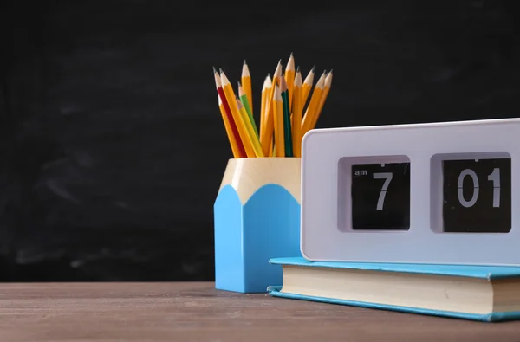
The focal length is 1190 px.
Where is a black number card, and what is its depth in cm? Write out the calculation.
Pixel: (477, 196)
Opposite edges: (475, 232), (479, 159)
Size in the image = √((479 - 475)² + (232 - 159)²) = 73 px
True size ≈ 5.0 cm
Depth = focal length · true size / size in the image = 1190 · 5.0 / 73 = 81.5 cm
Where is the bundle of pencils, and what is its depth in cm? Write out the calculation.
Pixel: (274, 110)
Opposite edges: (225, 127), (329, 89)
Size in the image = √((329 - 225)² + (127 - 89)²) = 111 px
True size ≈ 8.7 cm
Depth = focal length · true size / size in the image = 1190 · 8.7 / 111 = 93.3 cm
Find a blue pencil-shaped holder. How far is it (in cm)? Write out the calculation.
Pixel: (256, 222)
Opposite edges: (241, 291), (270, 158)
Size in the image = √((270 - 241)² + (291 - 158)²) = 136 px
True size ≈ 10.5 cm
Depth = focal length · true size / size in the image = 1190 · 10.5 / 136 = 91.9 cm
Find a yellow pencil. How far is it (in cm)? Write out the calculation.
Pixel: (269, 113)
Opposite edges: (264, 154), (279, 61)
Size in the image = √((279 - 264)² + (154 - 61)²) = 94 px
True size ≈ 7.4 cm
Depth = focal length · true size / size in the image = 1190 · 7.4 / 94 = 93.7 cm
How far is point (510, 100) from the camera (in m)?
1.198
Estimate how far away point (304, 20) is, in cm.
120.6
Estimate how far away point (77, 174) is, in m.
1.212
